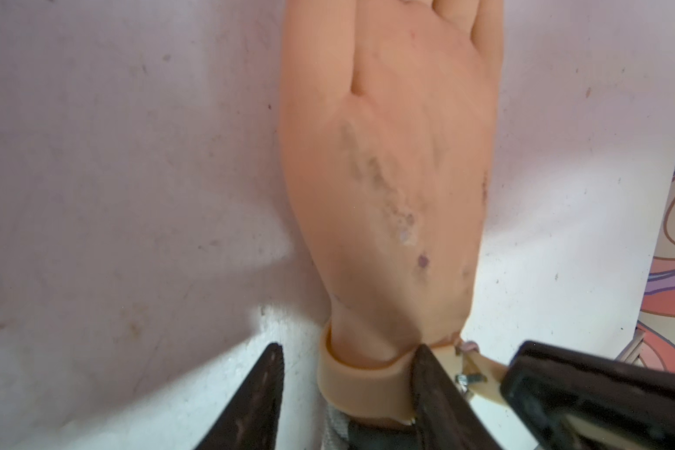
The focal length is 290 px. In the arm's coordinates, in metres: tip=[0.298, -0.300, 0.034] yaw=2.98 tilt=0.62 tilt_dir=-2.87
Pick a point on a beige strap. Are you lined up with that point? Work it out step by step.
Beige strap: at (361, 386)
Spot straight below the gripper: (340, 361)
Gap right in the picture ≈ 0.003 m
Gap up in the picture ≈ -0.006 m
Picture right, in the arm's axes = (cos(yaw), sin(yaw)) = (cos(2.98), sin(2.98)) = (-0.987, 0.161)
Picture up, in the arm's axes = (-sin(yaw), cos(yaw)) = (-0.161, -0.987)
Move = gap right · picture right + gap up · picture up = 0.003 · (-0.987, 0.161) + (-0.006) · (-0.161, -0.987) = (-0.002, 0.006) m
Target = tip + move = (0.298, -0.300) + (-0.002, 0.006) = (0.296, -0.294) m
Distance to move = √((-0.002)² + 0.006²) = 0.006 m
Lined up (within 0.02 m)? 0.006 < 0.02, so yes
